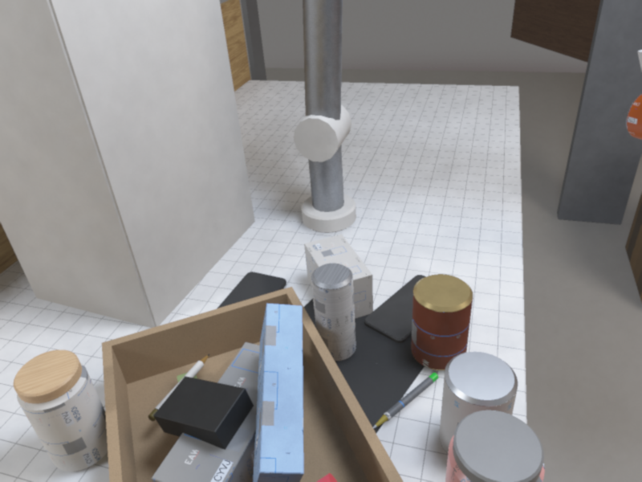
Taking depth into account, the can at x=335, y=308 and the jar at x=63, y=409 are 324 mm apart.
The jar at x=63, y=409 and the can at x=335, y=308 differ in depth, and the closer of them is the jar.
The depth of the pen at x=407, y=399 is 653 mm.
From the look of it, the point at x=580, y=271 is 2216 mm from the camera.
The z-distance from the camera to the point at x=180, y=15 is 752 mm.
The picture puts the point at x=265, y=385 at a depth of 516 mm.
